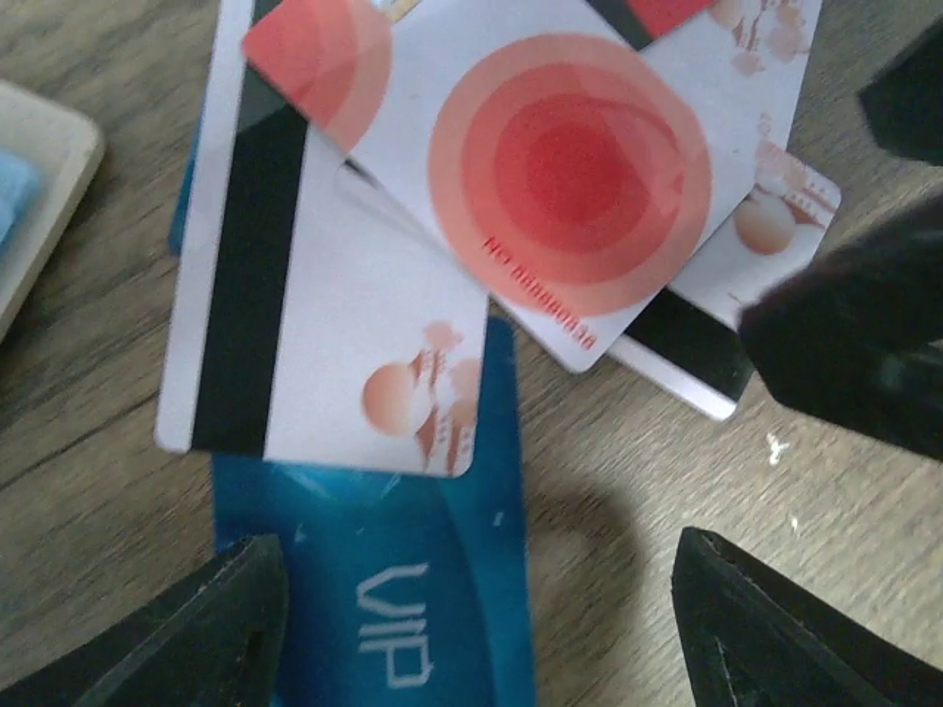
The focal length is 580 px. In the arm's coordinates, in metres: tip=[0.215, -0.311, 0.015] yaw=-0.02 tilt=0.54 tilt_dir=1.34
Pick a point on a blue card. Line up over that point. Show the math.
Blue card: at (410, 611)
Where the gripper would land: (475, 557)
Offset right in the image ≈ -0.012 m
Offset up in the image ≈ -0.009 m
Image right, in the arm's axes = (cos(yaw), sin(yaw)) = (cos(-0.02), sin(-0.02)) = (1.000, -0.020)
Image up, in the arm's axes = (-sin(yaw), cos(yaw)) = (0.020, 1.000)
Move = offset right × image right + offset up × image up = -0.012 × (1.000, -0.020) + (-0.009) × (0.020, 1.000) = (-0.012, -0.009) m
Target = tip + move = (0.215, -0.311) + (-0.012, -0.009) = (0.203, -0.320) m
Distance to move = √((-0.012)² + (-0.009)²) = 0.015 m
Lined up before moving (within 0.02 m)? 0.015 < 0.02, so yes
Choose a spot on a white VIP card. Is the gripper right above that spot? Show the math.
White VIP card: at (326, 345)
Where the gripper would land: (475, 557)
Offset right in the image ≈ -0.027 m
Offset up in the image ≈ 0.037 m
Image right, in the arm's axes = (cos(yaw), sin(yaw)) = (cos(-0.02), sin(-0.02)) = (1.000, -0.020)
Image up, in the arm's axes = (-sin(yaw), cos(yaw)) = (0.020, 1.000)
Move = offset right × image right + offset up × image up = -0.027 × (1.000, -0.020) + 0.037 × (0.020, 1.000) = (-0.026, 0.038) m
Target = tip + move = (0.215, -0.311) + (-0.026, 0.038) = (0.189, -0.273) m
Distance to move = √((-0.026)² + 0.038²) = 0.046 m
Lined up (within 0.02 m)? 0.046 ≥ 0.02, so no
